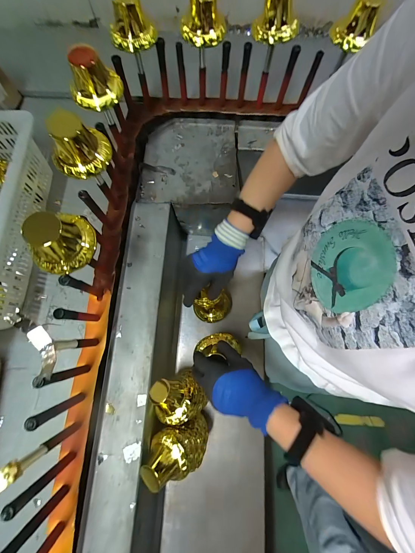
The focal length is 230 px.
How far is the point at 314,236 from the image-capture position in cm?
27.1

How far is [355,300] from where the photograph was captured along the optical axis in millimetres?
228

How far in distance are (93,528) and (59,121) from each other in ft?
2.29

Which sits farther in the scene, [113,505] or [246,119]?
[246,119]

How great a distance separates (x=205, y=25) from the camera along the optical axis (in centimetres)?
46.8

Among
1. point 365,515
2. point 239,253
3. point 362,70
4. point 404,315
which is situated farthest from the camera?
point 239,253

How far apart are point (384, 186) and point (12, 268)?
0.65 metres

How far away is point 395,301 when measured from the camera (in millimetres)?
200

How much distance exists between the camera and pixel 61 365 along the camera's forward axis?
48.7 cm

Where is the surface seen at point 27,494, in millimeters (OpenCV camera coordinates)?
(-257, 311, 331)

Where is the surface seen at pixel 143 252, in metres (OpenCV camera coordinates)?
(-0.159, -0.058, 0.572)

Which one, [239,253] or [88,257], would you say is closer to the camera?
[88,257]

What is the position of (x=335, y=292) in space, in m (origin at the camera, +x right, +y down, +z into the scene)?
(0.137, 0.018, 0.249)

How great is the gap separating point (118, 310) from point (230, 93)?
69.8 centimetres

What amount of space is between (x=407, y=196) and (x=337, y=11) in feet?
3.78

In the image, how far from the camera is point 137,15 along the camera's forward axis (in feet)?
1.44

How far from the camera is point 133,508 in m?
0.44

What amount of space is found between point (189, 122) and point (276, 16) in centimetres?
29.6

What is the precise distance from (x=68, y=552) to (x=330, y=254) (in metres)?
0.66

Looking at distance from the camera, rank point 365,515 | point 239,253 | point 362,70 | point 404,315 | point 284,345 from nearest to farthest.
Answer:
point 404,315 < point 362,70 < point 365,515 < point 284,345 < point 239,253

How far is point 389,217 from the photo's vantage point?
0.20m

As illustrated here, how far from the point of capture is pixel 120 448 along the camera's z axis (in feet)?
1.52

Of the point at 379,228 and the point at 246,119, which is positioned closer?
the point at 379,228
